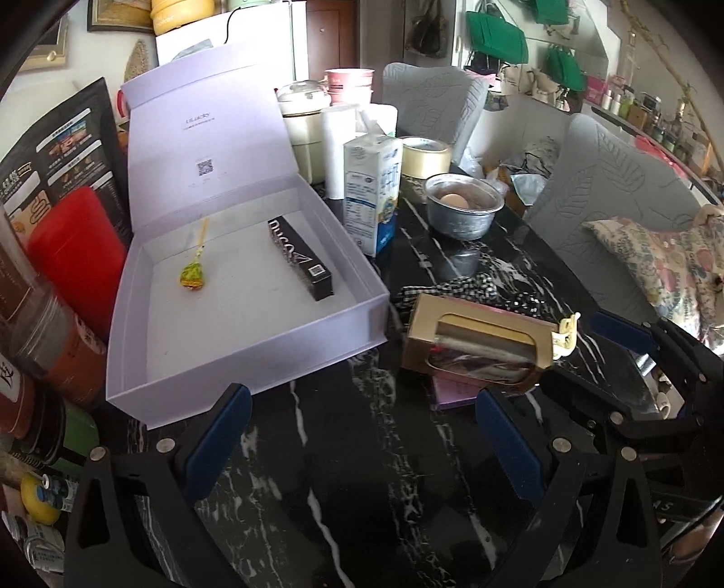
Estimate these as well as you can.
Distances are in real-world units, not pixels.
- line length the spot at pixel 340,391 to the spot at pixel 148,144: 0.391 m
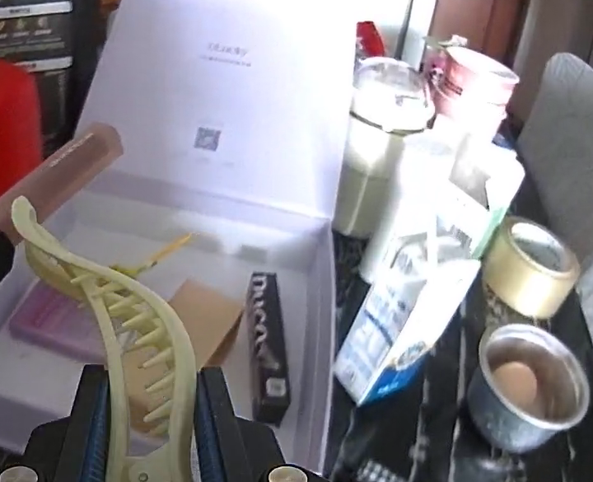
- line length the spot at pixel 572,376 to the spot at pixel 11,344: 0.414 m
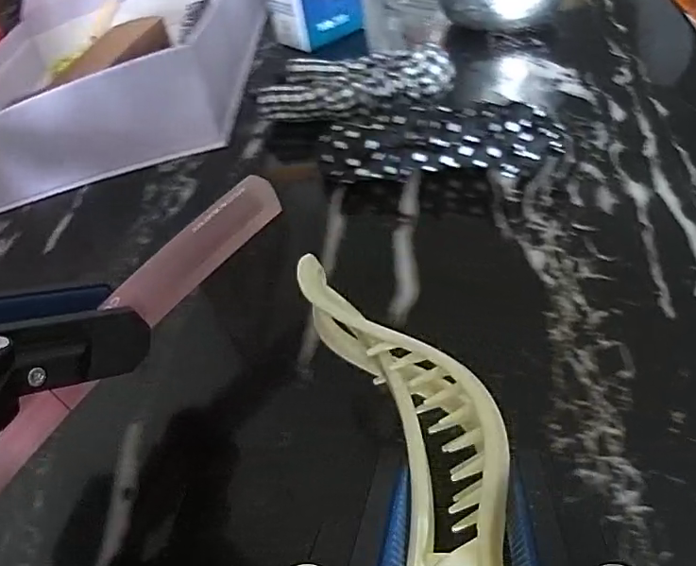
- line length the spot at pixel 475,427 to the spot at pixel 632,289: 0.095 m
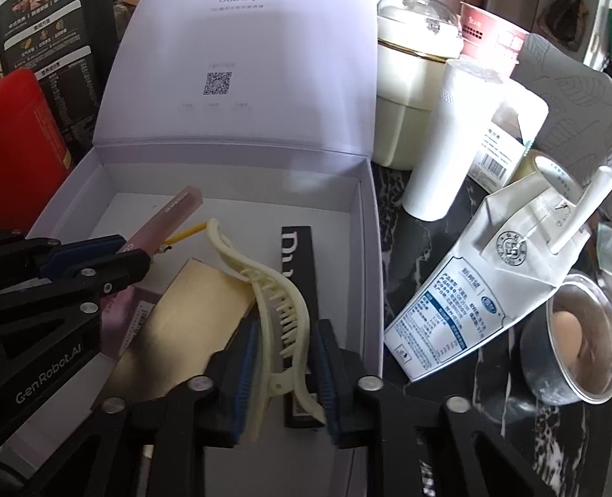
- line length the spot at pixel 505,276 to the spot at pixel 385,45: 0.192 m
